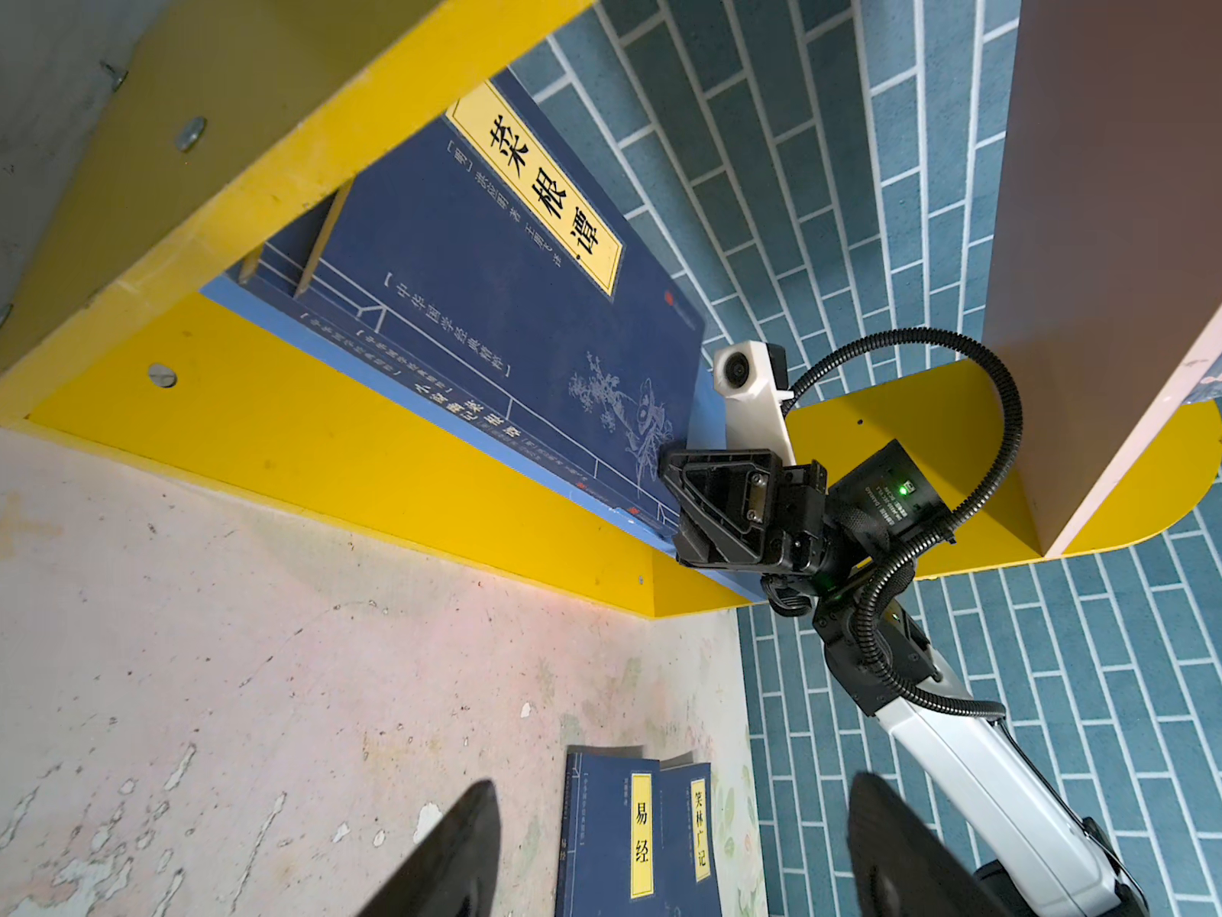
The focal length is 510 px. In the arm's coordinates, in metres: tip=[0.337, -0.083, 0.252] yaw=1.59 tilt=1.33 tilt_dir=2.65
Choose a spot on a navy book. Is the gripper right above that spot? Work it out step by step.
Navy book: at (486, 284)
Where the gripper would land: (65, 825)
Offset right in the image ≈ -0.013 m (measured in the arm's xy plane; from this camera angle, the point appears right of the landing spot)
Offset up in the image ≈ 0.163 m
Image right, in the arm's axes = (cos(yaw), sin(yaw)) = (cos(1.59), sin(1.59)) = (-0.019, 1.000)
Image up, in the arm's axes = (-sin(yaw), cos(yaw)) = (-1.000, -0.019)
Move = offset right × image right + offset up × image up = -0.013 × (-0.019, 1.000) + 0.163 × (-1.000, -0.019) = (-0.163, -0.016) m
Target = tip + move = (0.337, -0.083) + (-0.163, -0.016) = (0.174, -0.099) m
Length of the move = √((-0.163)² + (-0.016)²) = 0.164 m
Lined up (within 0.02 m)? 0.164 ≥ 0.02, so no
